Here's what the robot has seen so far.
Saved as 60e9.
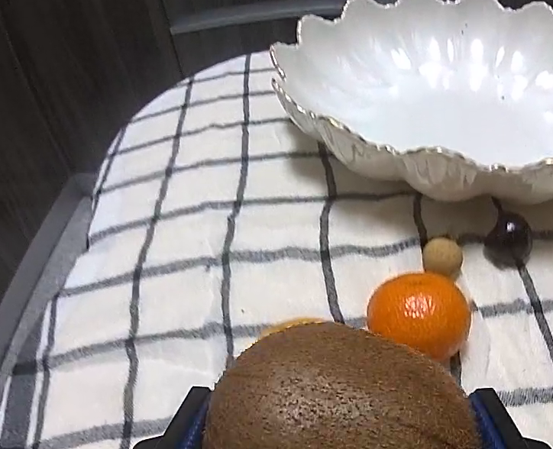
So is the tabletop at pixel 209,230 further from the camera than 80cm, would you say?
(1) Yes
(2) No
2
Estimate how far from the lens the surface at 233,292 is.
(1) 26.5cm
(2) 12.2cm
1
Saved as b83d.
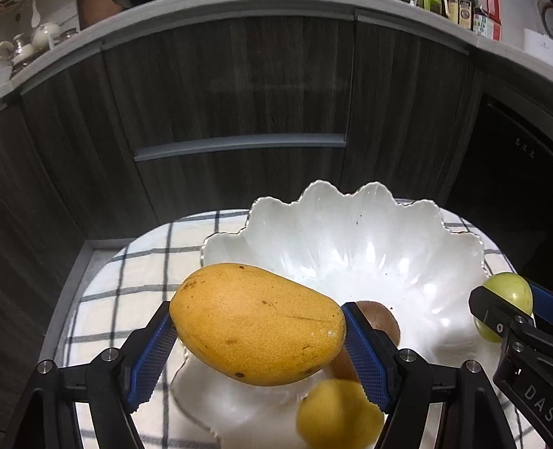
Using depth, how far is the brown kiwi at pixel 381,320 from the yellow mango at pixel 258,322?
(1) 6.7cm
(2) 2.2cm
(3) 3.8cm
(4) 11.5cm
4
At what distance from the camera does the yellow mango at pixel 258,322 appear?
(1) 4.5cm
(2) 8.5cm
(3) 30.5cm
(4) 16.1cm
2
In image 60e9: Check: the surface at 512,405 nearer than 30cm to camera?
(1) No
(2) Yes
2
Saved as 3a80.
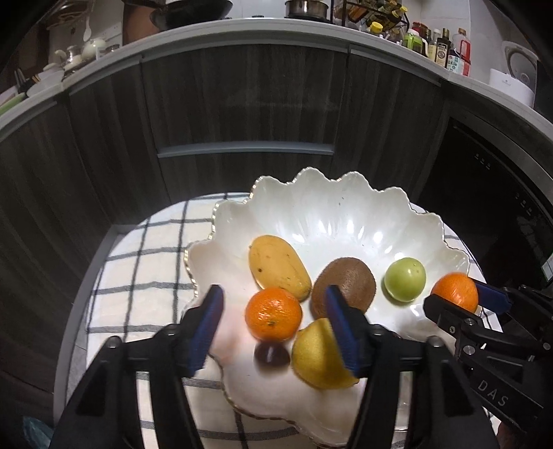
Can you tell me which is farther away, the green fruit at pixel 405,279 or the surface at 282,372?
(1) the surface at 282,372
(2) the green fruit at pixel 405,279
2
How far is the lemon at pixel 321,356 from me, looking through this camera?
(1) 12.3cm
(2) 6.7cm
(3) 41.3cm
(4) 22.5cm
1
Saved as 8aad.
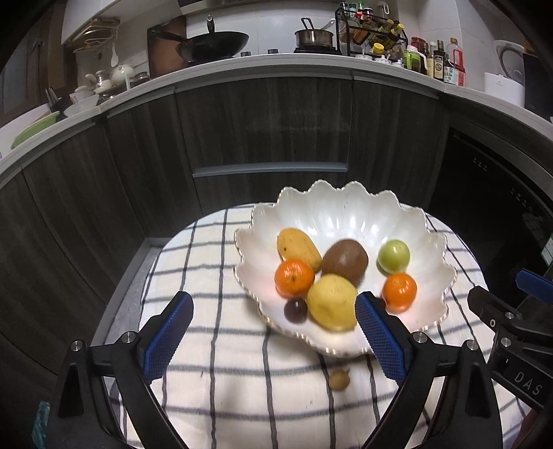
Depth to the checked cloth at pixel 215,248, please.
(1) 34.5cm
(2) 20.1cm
1
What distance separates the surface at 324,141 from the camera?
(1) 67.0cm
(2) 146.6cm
1
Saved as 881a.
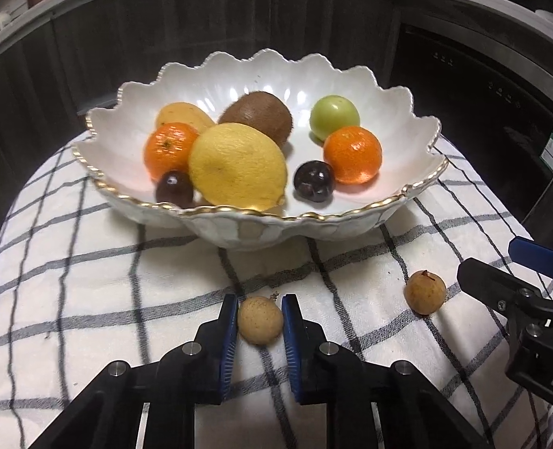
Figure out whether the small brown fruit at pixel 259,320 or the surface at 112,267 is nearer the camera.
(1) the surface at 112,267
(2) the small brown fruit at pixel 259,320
2
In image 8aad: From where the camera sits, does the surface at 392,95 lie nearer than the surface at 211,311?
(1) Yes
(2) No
2
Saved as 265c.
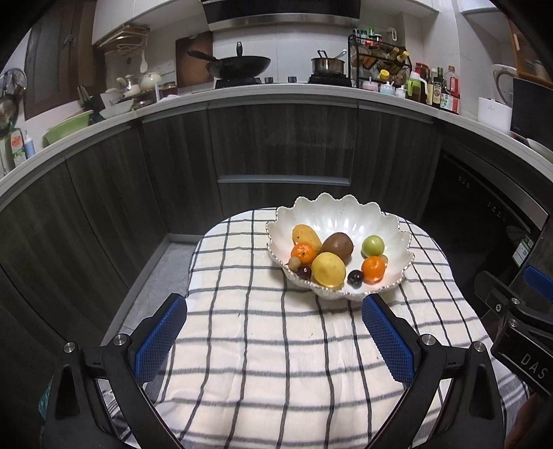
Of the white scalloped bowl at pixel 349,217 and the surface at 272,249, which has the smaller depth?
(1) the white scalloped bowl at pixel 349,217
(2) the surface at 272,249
2
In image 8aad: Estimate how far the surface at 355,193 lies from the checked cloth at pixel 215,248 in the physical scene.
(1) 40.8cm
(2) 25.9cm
2
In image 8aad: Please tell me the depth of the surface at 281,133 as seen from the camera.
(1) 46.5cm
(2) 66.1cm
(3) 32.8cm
2
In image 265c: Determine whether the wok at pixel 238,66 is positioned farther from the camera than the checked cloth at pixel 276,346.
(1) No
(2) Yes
2
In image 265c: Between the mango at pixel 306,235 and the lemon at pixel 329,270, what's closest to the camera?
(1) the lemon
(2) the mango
1
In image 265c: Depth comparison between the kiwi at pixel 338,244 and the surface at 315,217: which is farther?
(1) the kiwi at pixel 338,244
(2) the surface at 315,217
2
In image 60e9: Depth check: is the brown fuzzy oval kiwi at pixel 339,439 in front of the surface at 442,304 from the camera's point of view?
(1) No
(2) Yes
2
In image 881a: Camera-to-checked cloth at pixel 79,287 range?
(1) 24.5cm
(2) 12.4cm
2
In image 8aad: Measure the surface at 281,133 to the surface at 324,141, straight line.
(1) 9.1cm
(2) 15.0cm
2
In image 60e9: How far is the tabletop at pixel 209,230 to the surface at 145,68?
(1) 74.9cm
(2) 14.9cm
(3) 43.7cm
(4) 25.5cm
1
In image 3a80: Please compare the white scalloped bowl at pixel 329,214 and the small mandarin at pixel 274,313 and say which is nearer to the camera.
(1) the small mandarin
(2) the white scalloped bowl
1
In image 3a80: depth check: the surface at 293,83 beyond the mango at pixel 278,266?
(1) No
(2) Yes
2
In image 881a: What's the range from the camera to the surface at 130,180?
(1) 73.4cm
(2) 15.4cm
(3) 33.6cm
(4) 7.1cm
2
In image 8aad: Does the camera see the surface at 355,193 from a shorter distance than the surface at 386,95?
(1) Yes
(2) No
1
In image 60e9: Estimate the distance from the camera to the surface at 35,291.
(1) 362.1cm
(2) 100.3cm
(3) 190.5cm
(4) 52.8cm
2
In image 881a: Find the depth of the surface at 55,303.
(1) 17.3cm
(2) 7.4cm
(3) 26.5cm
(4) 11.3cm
4
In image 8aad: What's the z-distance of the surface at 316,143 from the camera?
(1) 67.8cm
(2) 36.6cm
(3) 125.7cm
1
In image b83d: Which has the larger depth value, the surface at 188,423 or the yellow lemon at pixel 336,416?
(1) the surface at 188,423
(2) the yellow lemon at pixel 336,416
1
